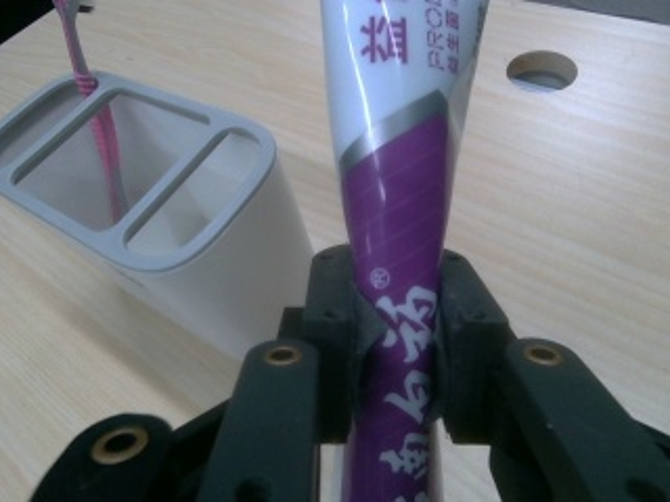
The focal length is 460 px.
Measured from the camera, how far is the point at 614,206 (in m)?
0.263

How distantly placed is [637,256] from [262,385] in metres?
0.252

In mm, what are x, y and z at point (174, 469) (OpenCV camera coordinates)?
(-21, 29, 60)

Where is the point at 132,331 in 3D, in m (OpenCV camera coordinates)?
(-0.125, 0.050, 0.281)

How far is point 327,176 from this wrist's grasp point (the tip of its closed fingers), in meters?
0.215

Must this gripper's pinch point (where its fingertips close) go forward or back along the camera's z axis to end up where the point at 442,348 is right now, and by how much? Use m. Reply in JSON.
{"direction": "back", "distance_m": 0.031}

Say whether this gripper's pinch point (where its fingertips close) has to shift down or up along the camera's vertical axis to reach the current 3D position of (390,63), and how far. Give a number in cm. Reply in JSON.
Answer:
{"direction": "up", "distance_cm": 4.1}

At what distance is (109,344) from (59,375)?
1.33 inches

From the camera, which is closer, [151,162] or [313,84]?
[151,162]

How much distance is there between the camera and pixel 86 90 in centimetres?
22.8

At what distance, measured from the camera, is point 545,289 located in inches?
9.69

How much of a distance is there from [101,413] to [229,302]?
0.419 ft

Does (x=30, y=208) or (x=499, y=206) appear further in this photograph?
(x=499, y=206)

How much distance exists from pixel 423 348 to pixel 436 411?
1.2cm

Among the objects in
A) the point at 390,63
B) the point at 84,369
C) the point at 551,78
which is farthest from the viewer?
the point at 551,78

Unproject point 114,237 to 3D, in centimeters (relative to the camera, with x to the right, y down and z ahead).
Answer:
(-8.0, -0.5, 16.6)

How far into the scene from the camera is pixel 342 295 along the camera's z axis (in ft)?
0.267

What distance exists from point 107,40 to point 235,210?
0.420 m

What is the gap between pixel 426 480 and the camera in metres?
0.084

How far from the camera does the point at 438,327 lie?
0.086m

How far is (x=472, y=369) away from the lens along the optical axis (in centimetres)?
7.5

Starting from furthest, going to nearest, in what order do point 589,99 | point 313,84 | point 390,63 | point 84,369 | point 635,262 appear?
1. point 313,84
2. point 589,99
3. point 84,369
4. point 635,262
5. point 390,63

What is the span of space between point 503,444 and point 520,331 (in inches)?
7.12

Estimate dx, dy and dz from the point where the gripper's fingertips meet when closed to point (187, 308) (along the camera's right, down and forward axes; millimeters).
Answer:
(-73, 16, 81)

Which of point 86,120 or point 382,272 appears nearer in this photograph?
point 382,272

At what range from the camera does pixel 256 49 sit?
0.414 m

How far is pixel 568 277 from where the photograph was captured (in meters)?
0.247
